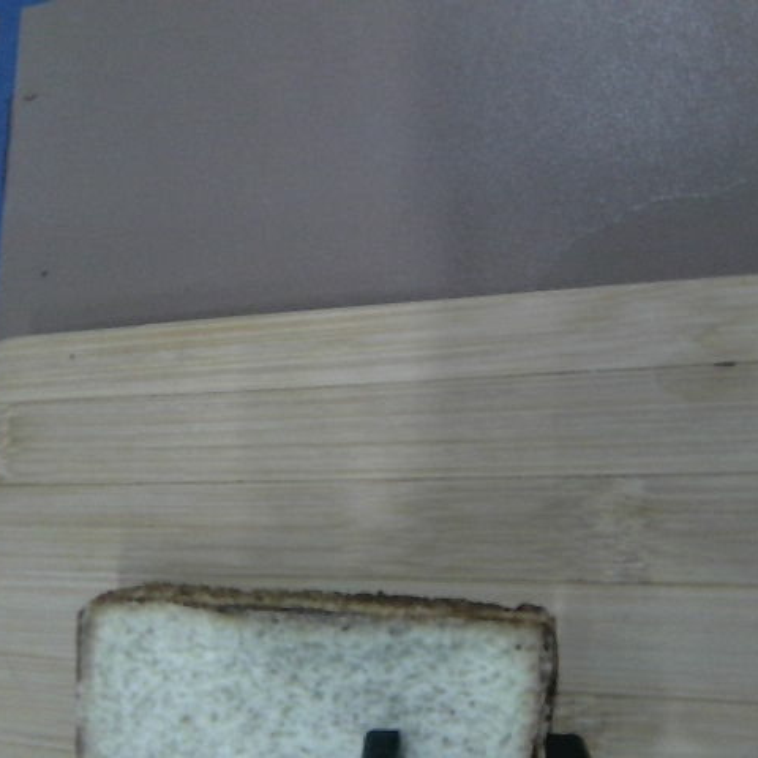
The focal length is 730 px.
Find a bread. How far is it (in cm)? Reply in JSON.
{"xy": [209, 671], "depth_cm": 16.8}
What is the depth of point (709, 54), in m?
0.181
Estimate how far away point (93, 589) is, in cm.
19.6
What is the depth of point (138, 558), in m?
0.193
